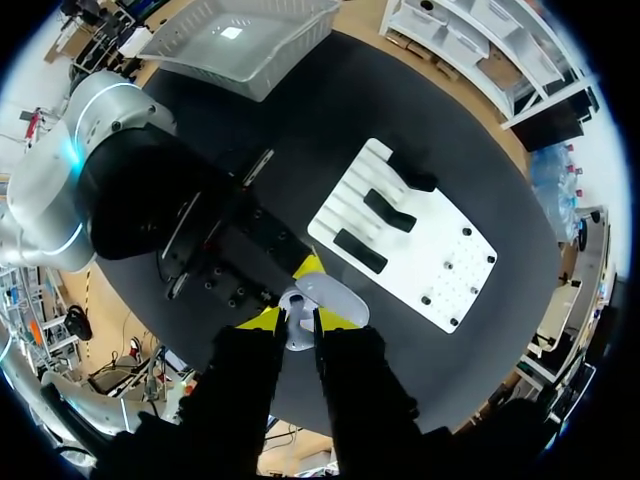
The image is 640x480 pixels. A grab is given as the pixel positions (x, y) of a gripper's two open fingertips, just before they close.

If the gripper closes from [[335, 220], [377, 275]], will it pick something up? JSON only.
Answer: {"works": true}

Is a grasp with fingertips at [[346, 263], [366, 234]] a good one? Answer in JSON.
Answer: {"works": true}

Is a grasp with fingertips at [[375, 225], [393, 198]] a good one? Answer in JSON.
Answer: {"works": true}

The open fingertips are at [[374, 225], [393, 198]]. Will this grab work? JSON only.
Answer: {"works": true}

